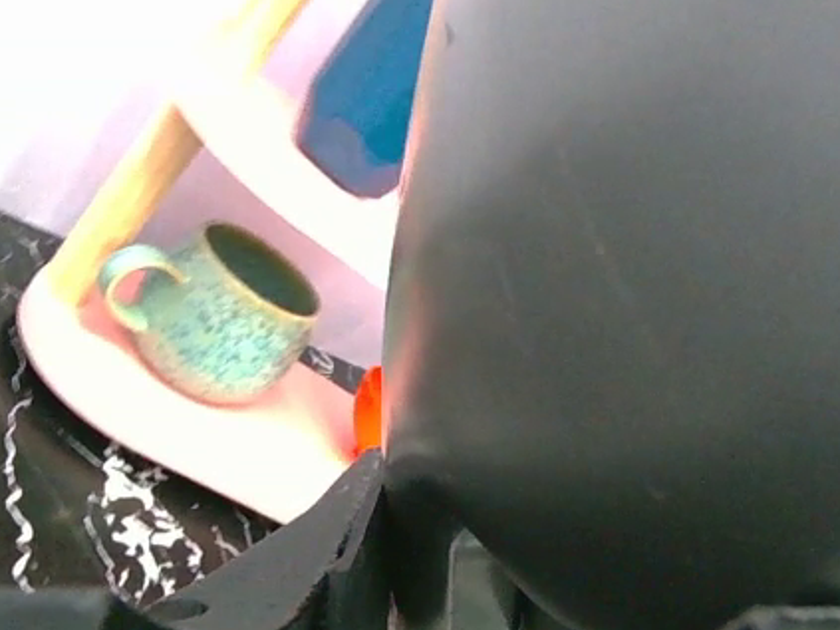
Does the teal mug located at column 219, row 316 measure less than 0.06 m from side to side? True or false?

False

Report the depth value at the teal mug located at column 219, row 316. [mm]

Its depth is about 448 mm.

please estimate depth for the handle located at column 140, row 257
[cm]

I'd estimate 42.4 cm.

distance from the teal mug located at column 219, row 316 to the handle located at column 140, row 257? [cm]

The distance is about 5.4 cm.

